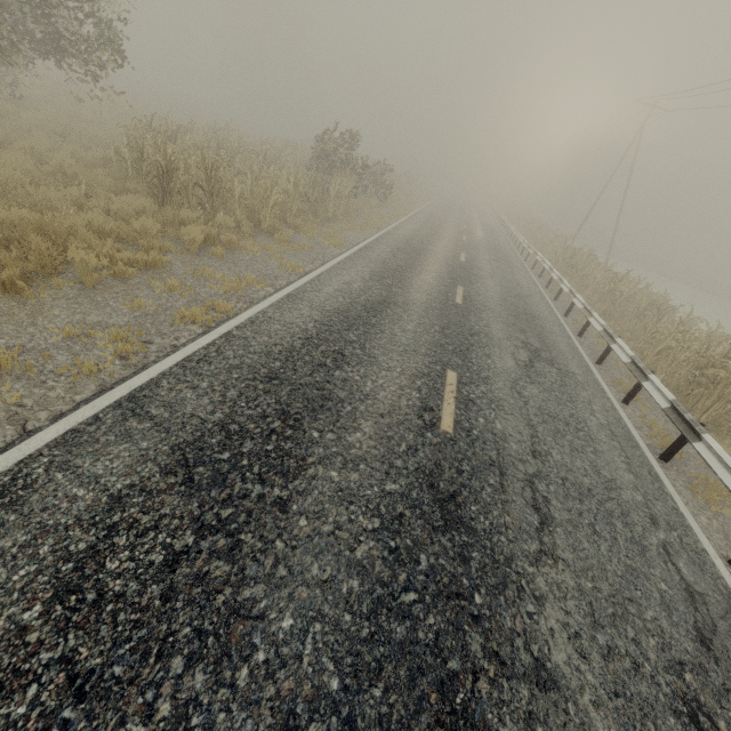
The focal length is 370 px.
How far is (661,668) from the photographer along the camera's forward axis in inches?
121

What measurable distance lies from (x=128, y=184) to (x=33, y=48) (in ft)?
22.7

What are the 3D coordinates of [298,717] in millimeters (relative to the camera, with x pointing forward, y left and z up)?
(2139, 391, -2062)

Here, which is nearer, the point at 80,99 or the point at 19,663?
the point at 19,663

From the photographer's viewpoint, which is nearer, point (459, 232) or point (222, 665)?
point (222, 665)

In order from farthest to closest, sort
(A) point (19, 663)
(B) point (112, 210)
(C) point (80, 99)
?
(C) point (80, 99) > (B) point (112, 210) > (A) point (19, 663)

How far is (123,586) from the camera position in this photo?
2455 millimetres

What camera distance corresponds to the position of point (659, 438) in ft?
23.3

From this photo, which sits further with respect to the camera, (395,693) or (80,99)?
(80,99)

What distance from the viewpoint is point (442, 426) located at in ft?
16.3

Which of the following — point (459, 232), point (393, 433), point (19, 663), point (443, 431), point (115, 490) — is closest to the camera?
point (19, 663)

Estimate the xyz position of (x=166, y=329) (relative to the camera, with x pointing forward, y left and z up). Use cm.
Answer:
(547, 298, 54)

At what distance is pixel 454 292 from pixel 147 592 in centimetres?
983

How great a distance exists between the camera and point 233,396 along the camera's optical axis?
434cm

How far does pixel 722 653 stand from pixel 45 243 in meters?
9.70

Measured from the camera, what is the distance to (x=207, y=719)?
80.0 inches

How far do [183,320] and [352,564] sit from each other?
176 inches

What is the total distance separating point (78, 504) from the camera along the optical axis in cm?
284

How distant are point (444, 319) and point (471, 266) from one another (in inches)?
278

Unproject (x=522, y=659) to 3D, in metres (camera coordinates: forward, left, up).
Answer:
(2.77, -1.19, -2.23)

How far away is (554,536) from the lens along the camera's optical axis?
12.9 feet

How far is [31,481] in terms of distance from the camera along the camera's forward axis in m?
2.91
